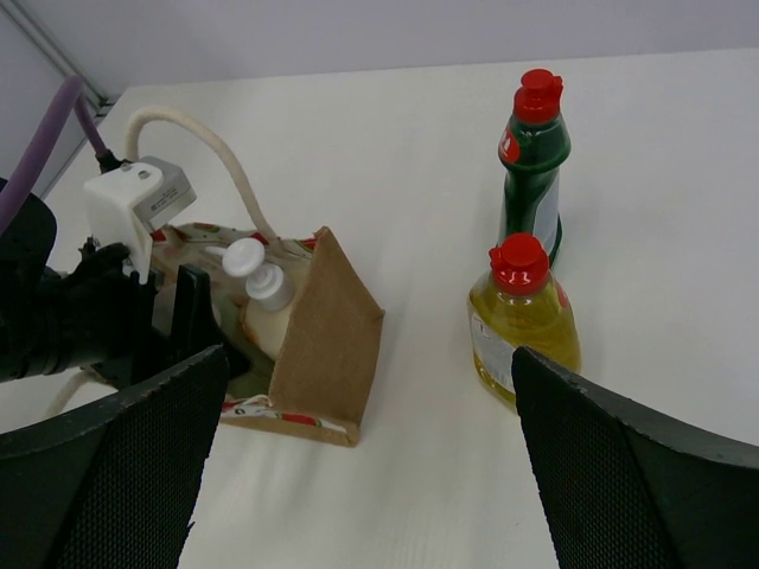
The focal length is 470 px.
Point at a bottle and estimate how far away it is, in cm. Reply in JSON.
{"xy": [534, 147], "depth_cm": 31.7}
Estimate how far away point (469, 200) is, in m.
0.521
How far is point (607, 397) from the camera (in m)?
0.100
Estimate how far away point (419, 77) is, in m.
0.655
